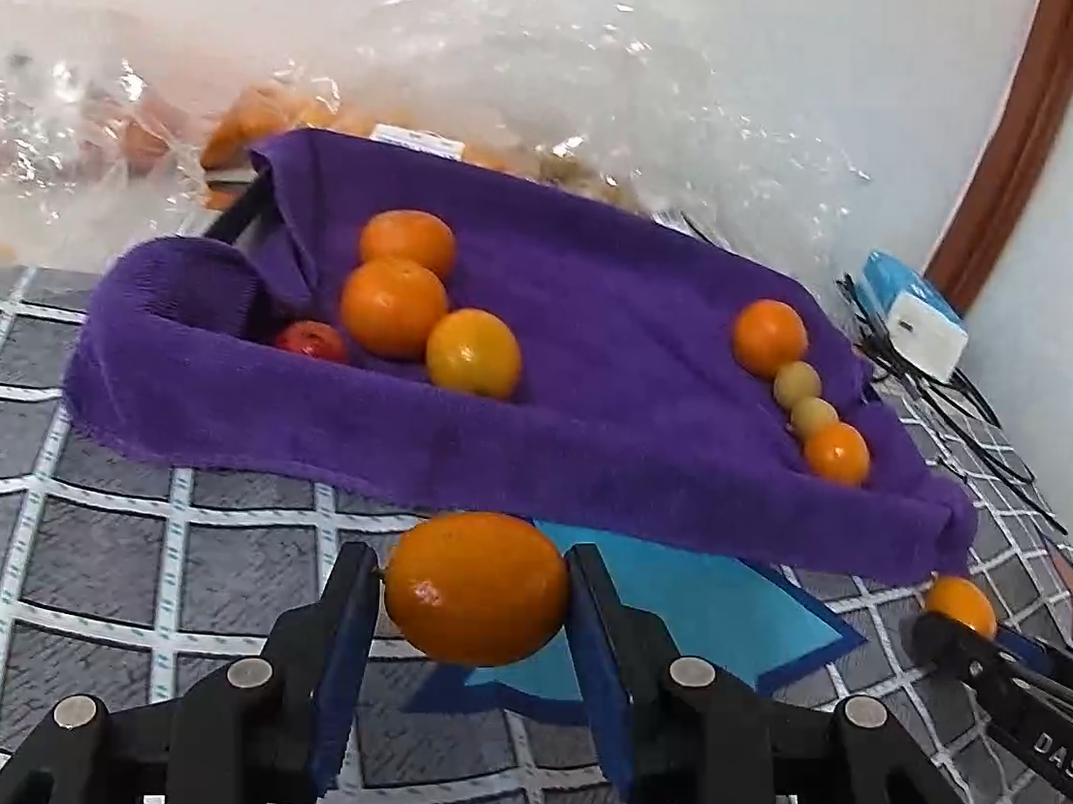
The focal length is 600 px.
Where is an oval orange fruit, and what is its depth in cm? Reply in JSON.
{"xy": [470, 353], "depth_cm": 19.3}
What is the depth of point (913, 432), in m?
0.314
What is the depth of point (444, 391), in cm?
16.0
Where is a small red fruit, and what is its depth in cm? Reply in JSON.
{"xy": [308, 336], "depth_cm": 18.6}
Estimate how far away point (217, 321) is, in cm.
17.6
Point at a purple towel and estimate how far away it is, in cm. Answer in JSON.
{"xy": [600, 297], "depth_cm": 30.1}
